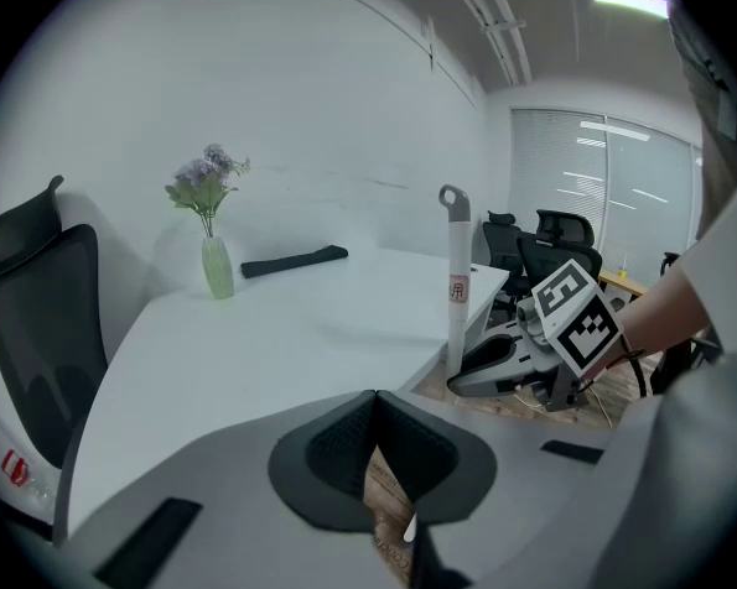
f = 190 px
Input: Find the distance between the handle @ (453, 280) and the camera. In inches, please. Reply in plain English.
Output: It's roughly 6.0 inches from the lens.
Input: Using depth, how far is the handle @ (453, 280) from the surface at (502, 214) (inches)? Reply in plain English.
Output: They're about 90.1 inches apart.
Input: How much extra distance from the camera does the surface at (270, 224) have compared with the surface at (441, 347) (inches)? Reply in plain English.
Output: Looks like 13.8 inches.
Input: Guess how far the surface at (486, 322) is from the lens. In inches, please. Reply in plain English.
Output: Estimated at 21.5 inches.
Input: I'd like the distance from the camera to the surface at (457, 210). In inches, please. Reply in plain English.
Output: Maybe 5.1 inches.
Input: Please report the distance between the lens and the surface at (232, 417). In inches, please. Reply in plain English.
Output: Close to 4.6 inches.
Input: Estimate the distance from the camera to the surface at (502, 214). In inches, please. Reply in plain English.
Output: I'd estimate 67.7 inches.
